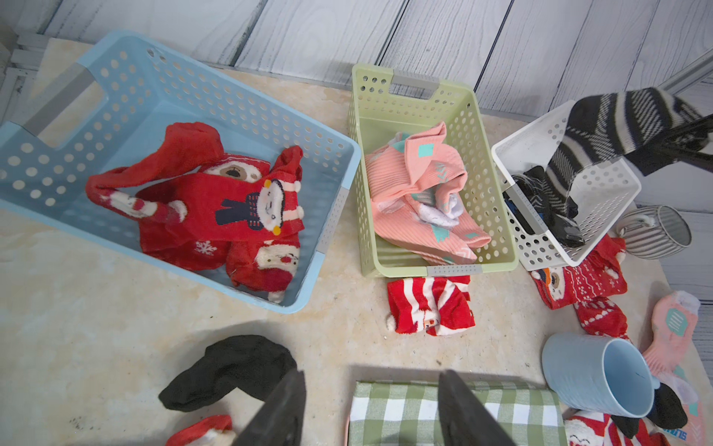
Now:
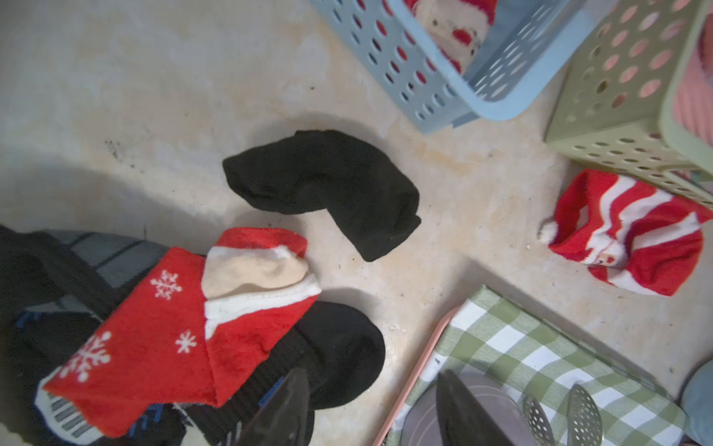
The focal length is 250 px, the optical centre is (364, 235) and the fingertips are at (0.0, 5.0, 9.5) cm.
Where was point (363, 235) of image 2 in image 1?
[265, 391]
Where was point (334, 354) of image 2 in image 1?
out of view
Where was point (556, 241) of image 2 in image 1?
[397, 326]
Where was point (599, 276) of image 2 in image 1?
[433, 334]
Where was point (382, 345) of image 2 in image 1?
out of view
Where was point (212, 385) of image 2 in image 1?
out of view
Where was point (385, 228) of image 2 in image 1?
[275, 381]
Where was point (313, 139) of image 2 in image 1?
[216, 351]
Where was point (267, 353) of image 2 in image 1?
out of view
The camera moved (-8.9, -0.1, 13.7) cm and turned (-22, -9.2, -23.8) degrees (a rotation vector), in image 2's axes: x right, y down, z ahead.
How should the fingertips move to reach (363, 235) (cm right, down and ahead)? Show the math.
Match in image 1: (265, 391)
Lens distortion: small
Without the rotation = (265, 391) rotated by (22, 9.2, 23.8) degrees = (290, 241)
Shift in x = 290 - 363 = -73 px
Pixels from centre = 290 - 364 = -74 px
Depth = (focal length * move right - pixels from centre * move ahead) / shift = (250 * (-8.9) - (-74) * 13.7) / (-73) = (-2225 - (-1013.8)) / (-73) = -1211.2 / (-73) = 16.6 cm
Right of the camera = (x - centre x) * depth / focal length = (363 - 364) * 16.6 / 250 = -0.1 cm
Down from the camera = (y - centre y) * depth / focal length = (235 - 235) * 16.6 / 250 = 0.0 cm
From the fingertips = (right, down, depth) - fingertips = (-0.1, 0.0, 16.6) - (0.0, 5.0, 9.5) = (-0.1, -5.0, 7.1) cm
Would the fingertips close on that exact spot? no
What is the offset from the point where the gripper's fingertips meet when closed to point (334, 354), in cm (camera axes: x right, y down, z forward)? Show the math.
Match in image 1: out of view, so can't triangulate
Depth by eye: about 19.4 cm
Right of the camera: about -2.4 cm
Down from the camera: about 8.6 cm
From the fingertips = (right, down, depth) - fingertips = (-2.4, 8.6, 19.4) - (0.0, 5.0, 9.5) = (-2.4, 3.6, 9.9) cm
Would the fingertips close on that exact spot? no
